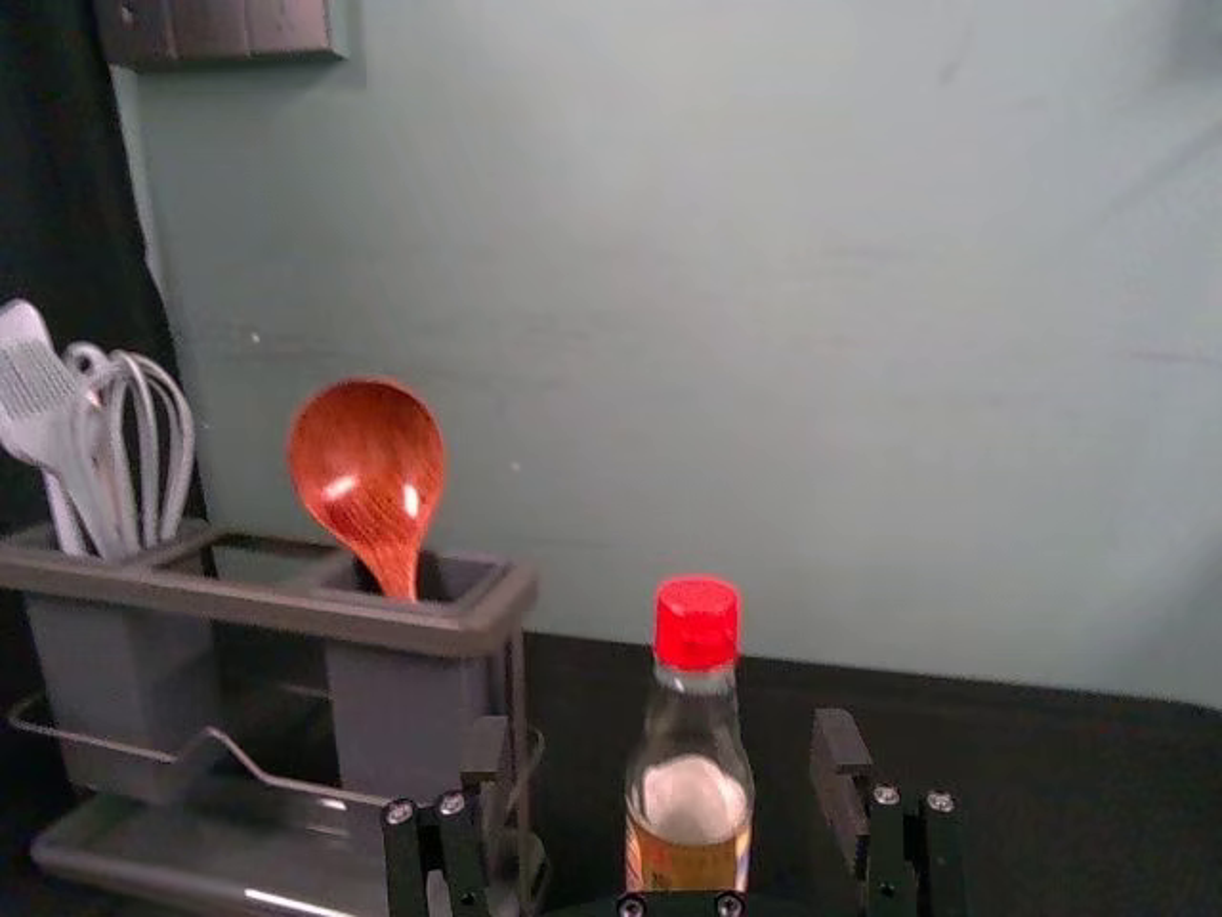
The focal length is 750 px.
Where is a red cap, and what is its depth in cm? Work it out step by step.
Position in the image: (697, 606)
Edges: (696, 577), (696, 669)
Apparent size = 669 - 577 = 92 px
True size ~ 3.2 cm
Distance from the camera = focal length * true size / apparent size = 750 * 3.2 / 92 = 26.1 cm
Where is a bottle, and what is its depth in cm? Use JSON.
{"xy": [690, 793], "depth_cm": 26.1}
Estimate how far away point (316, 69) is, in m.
0.79
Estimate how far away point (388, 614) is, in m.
0.26
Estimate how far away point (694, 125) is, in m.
0.73
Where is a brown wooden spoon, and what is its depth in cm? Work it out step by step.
Position in the image: (367, 453)
Edges: (345, 545), (387, 380)
Apparent size = sqrt((387 - 345)**2 + (545 - 380)**2) = 170 px
True size ~ 6.8 cm
Distance from the camera = focal length * true size / apparent size = 750 * 6.8 / 170 = 30.0 cm
